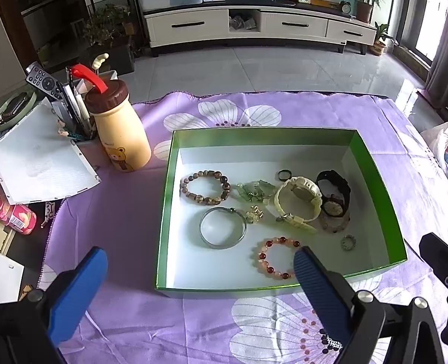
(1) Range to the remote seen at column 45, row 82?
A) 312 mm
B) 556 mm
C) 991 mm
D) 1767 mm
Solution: A) 312 mm
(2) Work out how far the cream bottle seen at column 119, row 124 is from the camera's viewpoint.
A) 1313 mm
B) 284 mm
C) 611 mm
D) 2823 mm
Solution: B) 284 mm
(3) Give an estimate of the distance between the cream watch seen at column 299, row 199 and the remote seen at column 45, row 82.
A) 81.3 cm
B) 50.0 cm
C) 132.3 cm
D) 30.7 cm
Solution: B) 50.0 cm
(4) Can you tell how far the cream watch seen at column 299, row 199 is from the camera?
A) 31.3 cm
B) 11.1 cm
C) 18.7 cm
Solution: A) 31.3 cm
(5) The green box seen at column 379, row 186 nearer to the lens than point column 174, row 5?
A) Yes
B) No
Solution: A) Yes
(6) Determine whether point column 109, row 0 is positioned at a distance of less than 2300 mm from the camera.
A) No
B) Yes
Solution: B) Yes
